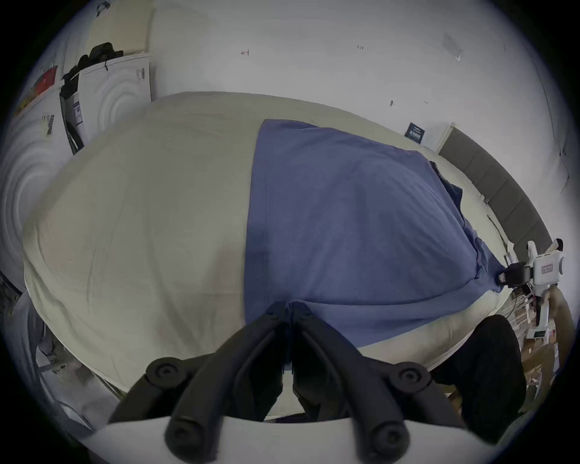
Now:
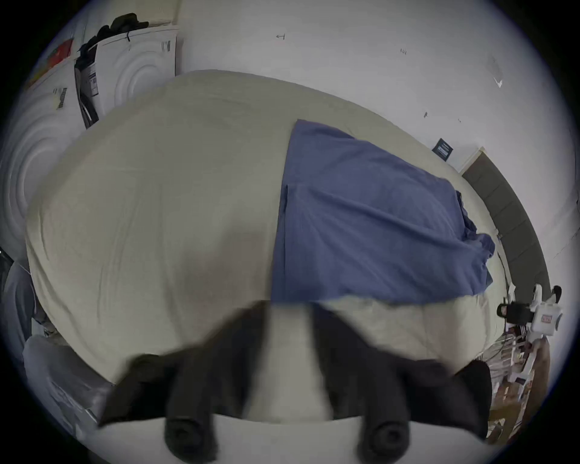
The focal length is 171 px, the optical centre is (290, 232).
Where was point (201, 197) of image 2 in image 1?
[181, 183]
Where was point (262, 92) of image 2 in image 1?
[232, 104]
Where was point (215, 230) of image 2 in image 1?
[194, 205]
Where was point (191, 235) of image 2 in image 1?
[173, 211]
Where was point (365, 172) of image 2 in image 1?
[330, 151]
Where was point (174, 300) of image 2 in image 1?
[156, 265]
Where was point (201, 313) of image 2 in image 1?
[180, 272]
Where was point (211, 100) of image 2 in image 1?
[186, 115]
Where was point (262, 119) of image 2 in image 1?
[232, 124]
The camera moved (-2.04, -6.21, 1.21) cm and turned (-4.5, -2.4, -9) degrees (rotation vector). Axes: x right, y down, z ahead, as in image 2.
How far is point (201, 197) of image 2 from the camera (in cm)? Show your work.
In image 1: (181, 183)
Lens distortion: too large to triangulate
Depth ≈ 18.6 cm
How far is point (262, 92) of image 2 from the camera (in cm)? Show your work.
In image 1: (232, 104)
Lens distortion: too large to triangulate
Depth ≈ 43.3 cm
